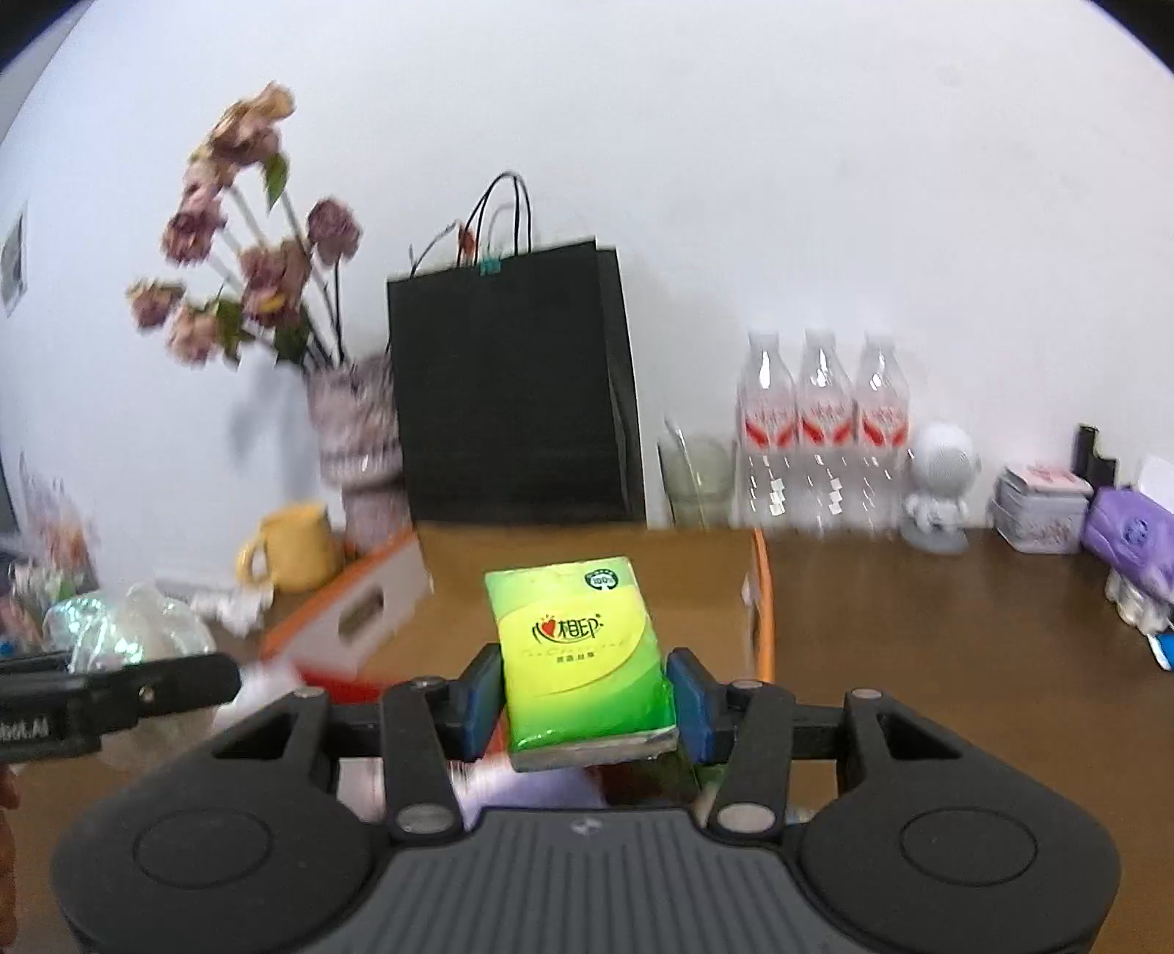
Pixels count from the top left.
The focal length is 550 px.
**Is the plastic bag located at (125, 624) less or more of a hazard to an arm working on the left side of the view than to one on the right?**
more

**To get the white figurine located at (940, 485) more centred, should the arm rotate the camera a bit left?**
no

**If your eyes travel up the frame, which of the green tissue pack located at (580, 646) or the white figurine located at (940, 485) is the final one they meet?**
the white figurine

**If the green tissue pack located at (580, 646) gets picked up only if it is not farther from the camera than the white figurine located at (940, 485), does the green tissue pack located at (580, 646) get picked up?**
yes

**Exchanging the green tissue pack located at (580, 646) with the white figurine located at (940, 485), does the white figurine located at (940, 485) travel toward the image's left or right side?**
left

